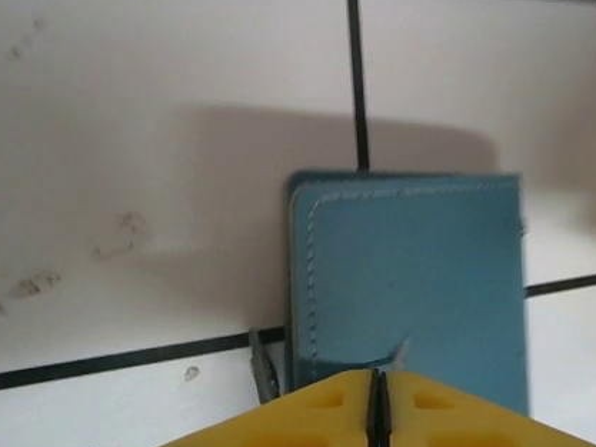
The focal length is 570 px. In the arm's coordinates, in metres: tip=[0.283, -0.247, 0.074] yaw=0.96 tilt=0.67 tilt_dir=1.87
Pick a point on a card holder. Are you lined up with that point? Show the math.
Card holder: pixel (410, 276)
Spot straight below the gripper: (311, 354)
Offset right in the image ≈ 0.026 m
Offset up in the image ≈ 0.016 m
Image right, in the arm's axes = (cos(yaw), sin(yaw)) = (cos(0.96), sin(0.96)) = (0.574, 0.819)
Image up, in the arm's axes = (-sin(yaw), cos(yaw)) = (-0.819, 0.574)
Move = offset right × image right + offset up × image up = 0.026 × (0.574, 0.819) + 0.016 × (-0.819, 0.574) = (0.002, 0.030) m
Target = tip + move = (0.283, -0.247) + (0.002, 0.030) = (0.285, -0.217) m
Length of the move = √(0.002² + 0.030²) = 0.030 m
Lined up (within 0.02 m)? 0.030 ≥ 0.02, so no
